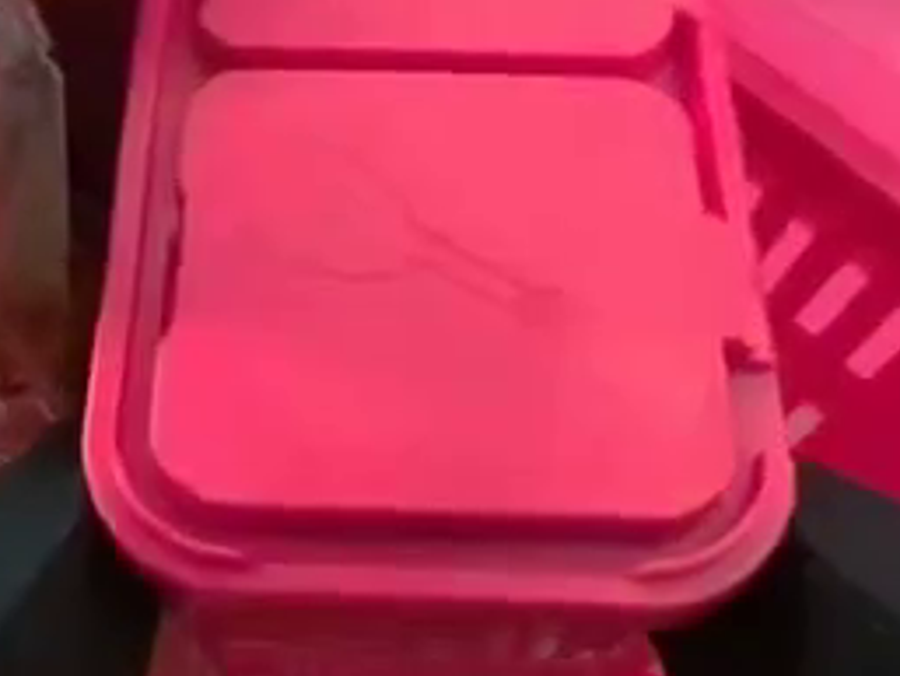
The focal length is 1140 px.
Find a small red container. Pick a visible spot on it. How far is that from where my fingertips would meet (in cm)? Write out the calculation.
Where the fingertips would meet: pixel (398, 433), depth ≈ 11.0 cm
Small red container: pixel (435, 450), depth ≈ 7.4 cm
Forward = object depth − fingertip depth = 7.4 − 11.0 = -3.6 cm
Right of the fingertips ≈ -0.1 cm
Down from the fingertips ≈ -0.5 cm
Straight-line distance = √(forward² + right² + down²) = √((-3.6)² + (-0.1)² + (-0.5)²) = 3.6 cm
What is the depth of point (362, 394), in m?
0.076
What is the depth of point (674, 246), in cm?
7.9
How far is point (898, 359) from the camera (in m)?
0.116
